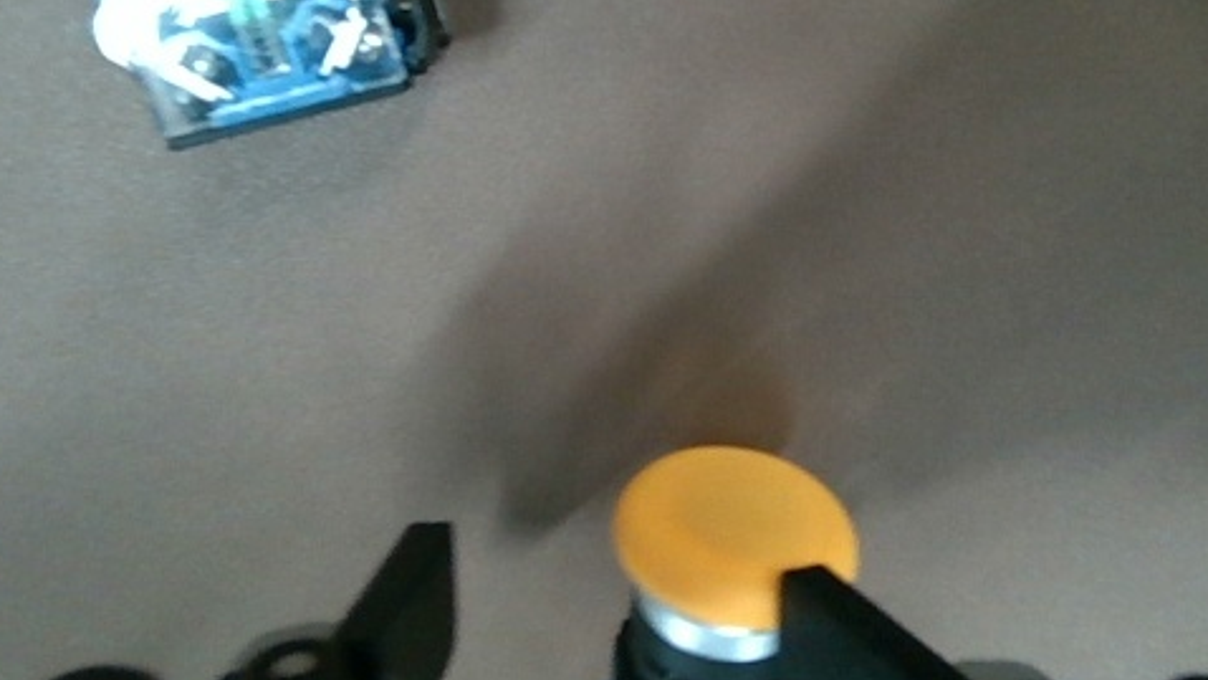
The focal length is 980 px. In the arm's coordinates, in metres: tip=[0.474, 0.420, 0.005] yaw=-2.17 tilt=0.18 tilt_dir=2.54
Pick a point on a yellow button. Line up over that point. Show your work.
Yellow button: pixel (729, 582)
Spot straight below the gripper: (631, 577)
Offset right in the picture ≈ 0.016 m
Offset up in the picture ≈ 0.014 m
Picture right, in the arm's axes = (cos(yaw), sin(yaw)) = (cos(-2.17), sin(-2.17)) = (-0.564, -0.826)
Picture up, in the arm's axes = (-sin(yaw), cos(yaw)) = (0.826, -0.564)
Move = offset right × picture right + offset up × picture up = 0.016 × (-0.564, -0.826) + 0.014 × (0.826, -0.564) = (0.003, -0.021) m
Goal = tip + move = (0.474, 0.420) + (0.003, -0.021) = (0.477, 0.399) m
Distance to move = √(0.003² + (-0.021)²) = 0.021 m
Lined up before the move (within 0.02 m)? 0.021 ≥ 0.02, so no
